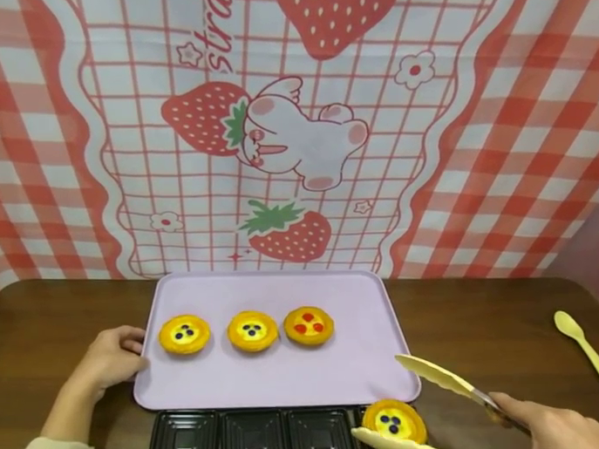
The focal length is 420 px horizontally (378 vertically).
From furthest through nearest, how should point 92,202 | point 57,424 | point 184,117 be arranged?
point 92,202 → point 184,117 → point 57,424

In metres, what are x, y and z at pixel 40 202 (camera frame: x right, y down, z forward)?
(-0.361, -0.034, 0.559)

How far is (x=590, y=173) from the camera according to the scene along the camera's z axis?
639 millimetres

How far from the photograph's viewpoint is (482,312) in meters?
0.70

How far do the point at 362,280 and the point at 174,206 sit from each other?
1.111 feet

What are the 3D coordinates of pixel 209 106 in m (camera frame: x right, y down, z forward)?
(-0.105, -0.151, 0.488)

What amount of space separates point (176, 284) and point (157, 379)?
0.19m

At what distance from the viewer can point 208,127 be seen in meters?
0.51

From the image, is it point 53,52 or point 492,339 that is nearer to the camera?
point 53,52

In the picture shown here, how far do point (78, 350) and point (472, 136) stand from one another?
2.098 feet

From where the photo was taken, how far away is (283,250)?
685 mm

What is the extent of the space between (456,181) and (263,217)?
0.28 m

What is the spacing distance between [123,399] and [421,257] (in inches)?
20.35

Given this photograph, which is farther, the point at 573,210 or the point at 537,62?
the point at 573,210

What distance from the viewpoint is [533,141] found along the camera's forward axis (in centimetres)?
60.2

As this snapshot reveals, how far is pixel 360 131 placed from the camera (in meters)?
0.54

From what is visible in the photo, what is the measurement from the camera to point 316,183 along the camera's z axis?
0.58m

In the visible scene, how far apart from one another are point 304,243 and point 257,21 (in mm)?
362

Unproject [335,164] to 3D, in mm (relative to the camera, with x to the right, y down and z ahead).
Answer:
(45, -86, 566)

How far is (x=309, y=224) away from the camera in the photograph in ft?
2.12

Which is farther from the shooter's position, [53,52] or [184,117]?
[184,117]

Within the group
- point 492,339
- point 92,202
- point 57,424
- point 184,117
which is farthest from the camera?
point 492,339

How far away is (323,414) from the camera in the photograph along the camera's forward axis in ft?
1.71
